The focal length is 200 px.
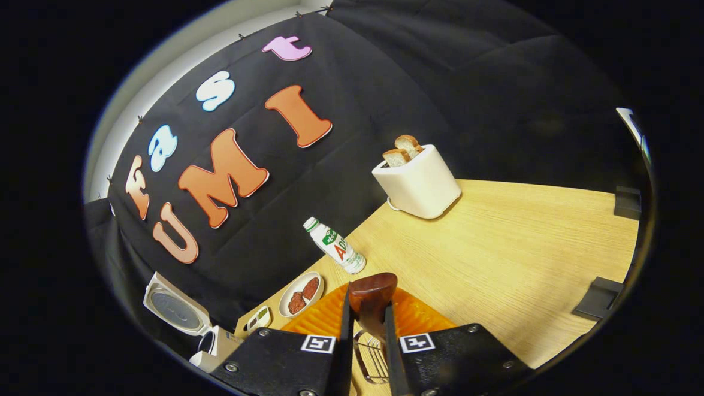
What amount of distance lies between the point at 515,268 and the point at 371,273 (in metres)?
0.305

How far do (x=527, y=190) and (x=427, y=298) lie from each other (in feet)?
0.986

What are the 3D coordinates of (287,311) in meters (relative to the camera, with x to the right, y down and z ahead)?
(-0.199, 0.377, 0.452)

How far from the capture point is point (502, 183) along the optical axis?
0.335 metres

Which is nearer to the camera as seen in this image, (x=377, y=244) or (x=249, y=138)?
(x=377, y=244)

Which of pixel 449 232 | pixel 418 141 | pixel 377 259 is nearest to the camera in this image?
pixel 449 232

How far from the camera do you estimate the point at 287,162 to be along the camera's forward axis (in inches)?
25.69

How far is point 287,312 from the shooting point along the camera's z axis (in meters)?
0.446

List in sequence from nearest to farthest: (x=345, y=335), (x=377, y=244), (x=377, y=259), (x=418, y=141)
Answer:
1. (x=345, y=335)
2. (x=377, y=259)
3. (x=377, y=244)
4. (x=418, y=141)

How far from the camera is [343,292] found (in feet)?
0.400

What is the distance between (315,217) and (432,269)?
1.635 feet

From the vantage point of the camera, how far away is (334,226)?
0.733 meters

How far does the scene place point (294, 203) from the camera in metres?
0.684

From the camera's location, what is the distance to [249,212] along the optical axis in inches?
25.55

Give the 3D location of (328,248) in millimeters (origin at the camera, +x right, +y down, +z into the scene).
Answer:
(-55, 127, 415)

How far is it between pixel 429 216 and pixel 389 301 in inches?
13.27

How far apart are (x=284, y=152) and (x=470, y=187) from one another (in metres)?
0.603

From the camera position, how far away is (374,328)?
99mm

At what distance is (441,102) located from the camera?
2.197ft

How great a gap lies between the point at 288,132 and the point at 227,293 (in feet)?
2.892

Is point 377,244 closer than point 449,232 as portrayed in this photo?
No

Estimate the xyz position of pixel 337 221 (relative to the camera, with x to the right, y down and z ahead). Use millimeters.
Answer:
(-56, 104, 732)

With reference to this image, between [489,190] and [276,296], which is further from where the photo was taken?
[276,296]
